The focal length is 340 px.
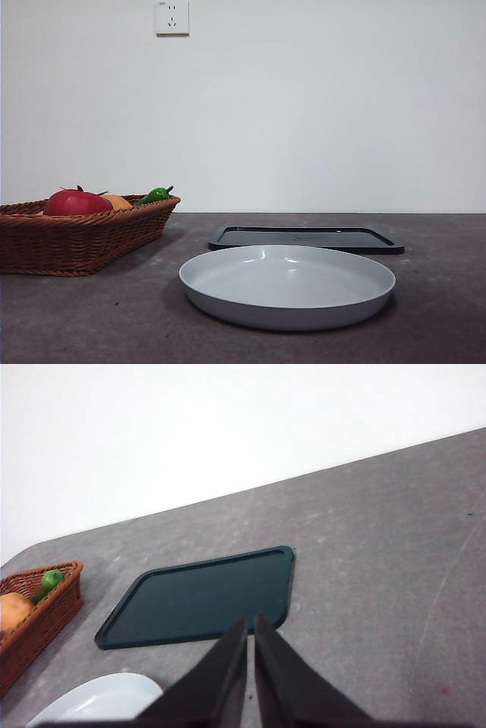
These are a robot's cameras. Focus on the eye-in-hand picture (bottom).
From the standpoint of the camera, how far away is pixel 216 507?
0.733m

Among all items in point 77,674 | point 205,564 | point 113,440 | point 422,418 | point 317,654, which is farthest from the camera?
point 113,440

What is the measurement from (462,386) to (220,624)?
575 mm

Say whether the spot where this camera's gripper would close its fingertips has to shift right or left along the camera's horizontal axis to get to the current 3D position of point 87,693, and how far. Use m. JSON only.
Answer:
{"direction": "left", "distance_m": 0.175}

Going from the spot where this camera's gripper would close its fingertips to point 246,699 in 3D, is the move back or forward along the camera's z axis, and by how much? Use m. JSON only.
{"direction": "forward", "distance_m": 0.189}

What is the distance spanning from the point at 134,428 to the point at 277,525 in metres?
0.395

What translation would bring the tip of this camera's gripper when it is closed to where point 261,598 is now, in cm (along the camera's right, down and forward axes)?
(1.4, 3.5, 29.3)

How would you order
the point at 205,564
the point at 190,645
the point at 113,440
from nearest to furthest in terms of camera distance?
the point at 190,645, the point at 205,564, the point at 113,440

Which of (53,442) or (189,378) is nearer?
(189,378)

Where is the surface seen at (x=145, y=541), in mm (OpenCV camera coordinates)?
(-213, -8, 706)

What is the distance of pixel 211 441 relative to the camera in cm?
71.5

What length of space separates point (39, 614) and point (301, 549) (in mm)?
372

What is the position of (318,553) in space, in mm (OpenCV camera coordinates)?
(94, 12, 461)

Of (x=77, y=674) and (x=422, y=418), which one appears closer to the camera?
(x=77, y=674)

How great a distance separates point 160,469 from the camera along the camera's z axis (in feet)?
2.525

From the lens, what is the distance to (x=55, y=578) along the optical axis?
20.64 inches

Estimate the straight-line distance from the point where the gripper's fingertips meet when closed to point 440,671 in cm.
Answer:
22.4

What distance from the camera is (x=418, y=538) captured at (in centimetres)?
41.8

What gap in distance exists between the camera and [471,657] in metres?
0.274

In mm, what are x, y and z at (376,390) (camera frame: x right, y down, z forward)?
(229, -277, 615)

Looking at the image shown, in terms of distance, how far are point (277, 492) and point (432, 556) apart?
35.0 centimetres

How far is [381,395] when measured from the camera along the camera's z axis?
619mm

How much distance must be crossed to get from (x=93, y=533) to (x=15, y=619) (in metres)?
0.403

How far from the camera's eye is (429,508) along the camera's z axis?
46.3cm

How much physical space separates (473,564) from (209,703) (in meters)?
0.370

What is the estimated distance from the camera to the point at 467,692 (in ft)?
0.828

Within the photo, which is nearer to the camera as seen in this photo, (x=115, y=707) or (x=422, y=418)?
(x=115, y=707)
